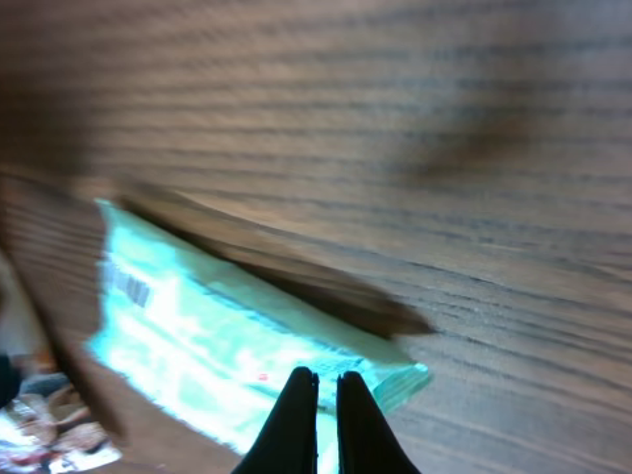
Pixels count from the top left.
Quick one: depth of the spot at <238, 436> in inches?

roughly 6.5 inches

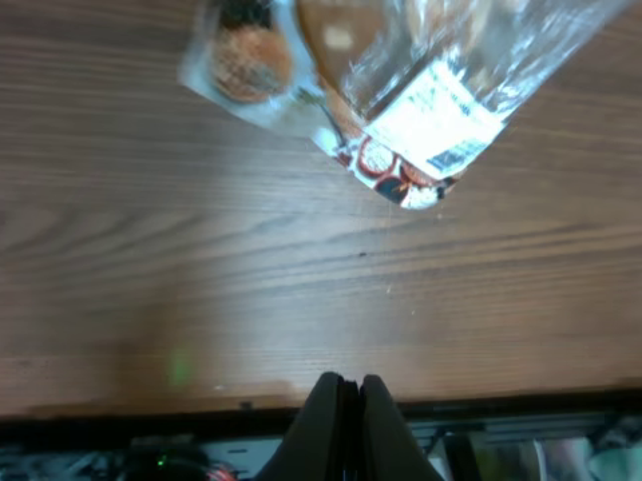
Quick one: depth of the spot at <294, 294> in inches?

roughly 11.0 inches

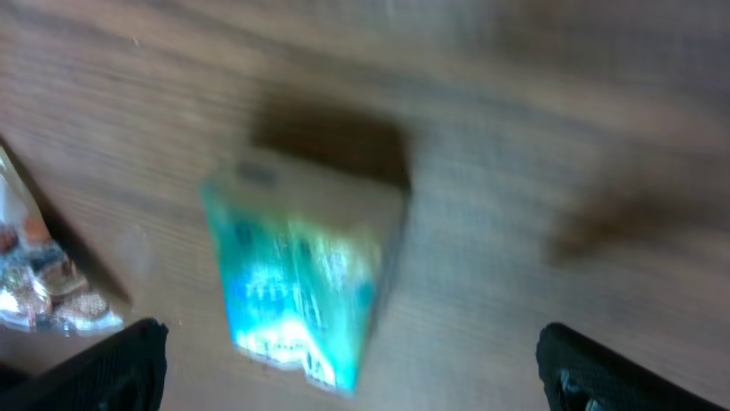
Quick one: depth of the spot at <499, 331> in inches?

roughly 5.0 inches

